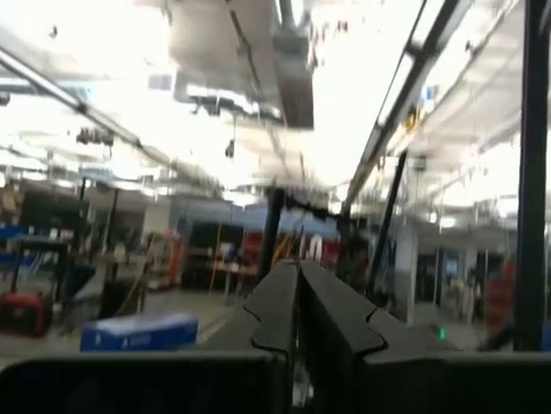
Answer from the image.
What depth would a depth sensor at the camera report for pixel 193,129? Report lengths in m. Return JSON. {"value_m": 4.77}
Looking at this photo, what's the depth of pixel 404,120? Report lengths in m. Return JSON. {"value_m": 4.16}
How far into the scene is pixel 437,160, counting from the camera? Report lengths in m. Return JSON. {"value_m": 4.91}
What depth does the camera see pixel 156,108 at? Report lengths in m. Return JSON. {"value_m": 4.40}
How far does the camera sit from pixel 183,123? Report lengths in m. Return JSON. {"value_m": 4.68}
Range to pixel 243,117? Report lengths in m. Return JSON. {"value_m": 4.42}
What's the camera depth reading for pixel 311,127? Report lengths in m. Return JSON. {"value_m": 4.47}
